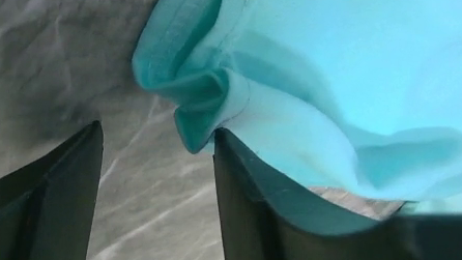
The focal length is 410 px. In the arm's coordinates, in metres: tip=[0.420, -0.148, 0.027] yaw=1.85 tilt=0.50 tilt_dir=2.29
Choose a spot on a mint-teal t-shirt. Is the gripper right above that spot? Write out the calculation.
Mint-teal t-shirt: pixel (341, 22)
Spot straight below the gripper: (143, 111)
Offset right in the picture: about 0.091 m
Offset up in the picture: about 0.021 m
Picture right, in the arm's axes = (cos(yaw), sin(yaw)) = (cos(1.85), sin(1.85)) = (-0.276, 0.961)
Picture up, in the arm's axes = (-sin(yaw), cos(yaw)) = (-0.961, -0.276)
Move = offset right * picture right + offset up * picture up = 0.091 * (-0.276, 0.961) + 0.021 * (-0.961, -0.276) = (-0.045, 0.082) m
New position = tip + move = (0.420, -0.148) + (-0.045, 0.082) = (0.375, -0.066) m
Distance to move = sqrt((-0.045)^2 + 0.082^2) = 0.094 m
Lined up (within 0.02 m)? 0.094 >= 0.02, so no
